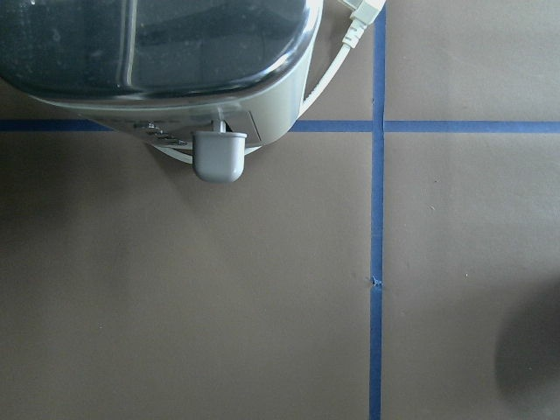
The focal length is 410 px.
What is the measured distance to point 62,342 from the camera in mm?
353

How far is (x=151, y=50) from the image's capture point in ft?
0.542

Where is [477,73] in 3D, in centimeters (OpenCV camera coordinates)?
(16.7, -11.8, 34.5)

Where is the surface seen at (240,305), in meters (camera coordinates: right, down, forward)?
(-0.035, 0.081, 0.351)

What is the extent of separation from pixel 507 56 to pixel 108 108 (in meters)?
0.327

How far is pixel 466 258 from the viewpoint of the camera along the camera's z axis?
349 millimetres

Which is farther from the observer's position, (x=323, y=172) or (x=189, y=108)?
(x=323, y=172)

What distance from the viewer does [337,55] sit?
337mm

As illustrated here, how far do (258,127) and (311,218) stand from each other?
12.3 centimetres

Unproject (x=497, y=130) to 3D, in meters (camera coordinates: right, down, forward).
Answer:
(0.185, -0.069, 0.346)

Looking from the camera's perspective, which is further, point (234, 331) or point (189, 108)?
point (234, 331)

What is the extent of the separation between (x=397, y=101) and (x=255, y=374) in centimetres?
26.4

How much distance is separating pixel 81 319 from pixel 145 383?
0.078 m

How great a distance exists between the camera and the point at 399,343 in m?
0.351

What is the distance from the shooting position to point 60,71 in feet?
0.547

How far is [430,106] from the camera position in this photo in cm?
34.6

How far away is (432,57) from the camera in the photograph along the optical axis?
0.345 meters

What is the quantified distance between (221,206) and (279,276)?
0.256 feet

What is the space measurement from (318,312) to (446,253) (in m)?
0.121

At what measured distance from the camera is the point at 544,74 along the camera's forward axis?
34.4cm
